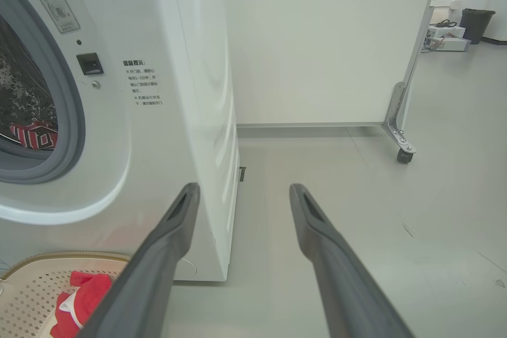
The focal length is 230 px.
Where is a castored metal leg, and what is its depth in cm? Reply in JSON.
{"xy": [391, 123], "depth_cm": 84.6}
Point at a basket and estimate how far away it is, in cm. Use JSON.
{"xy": [17, 316], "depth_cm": 40.2}
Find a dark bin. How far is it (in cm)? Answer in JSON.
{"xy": [476, 17], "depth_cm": 178.0}
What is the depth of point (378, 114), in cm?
83.7
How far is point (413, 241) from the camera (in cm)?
53.7
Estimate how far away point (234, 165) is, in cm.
66.2
